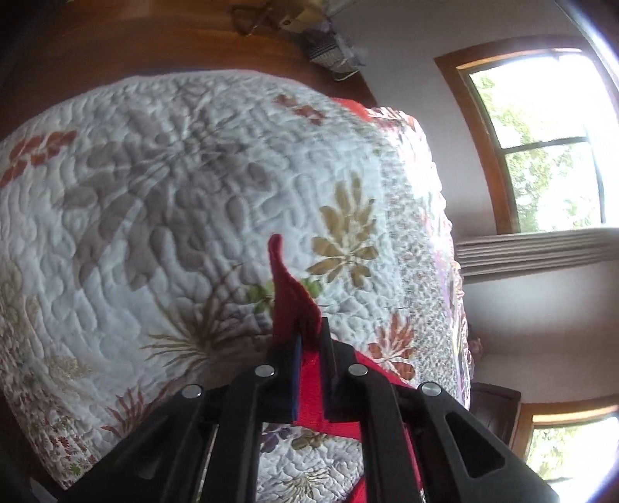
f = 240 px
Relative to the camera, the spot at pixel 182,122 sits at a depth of 172 millimetres.
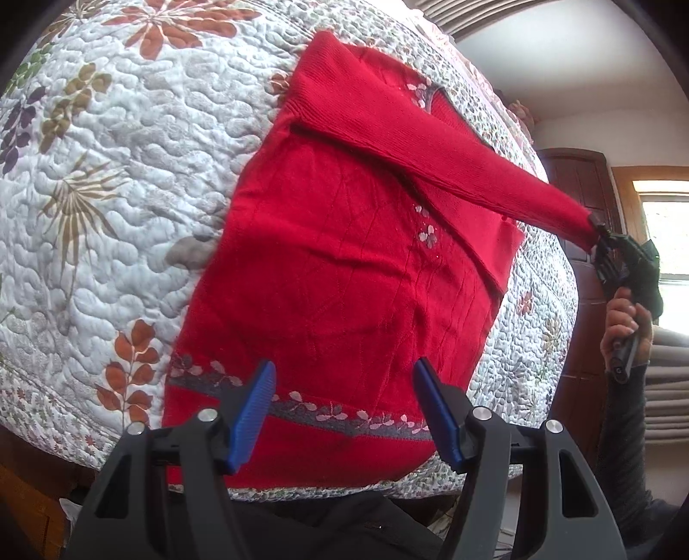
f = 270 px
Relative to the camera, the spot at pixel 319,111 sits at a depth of 206 millimetres.
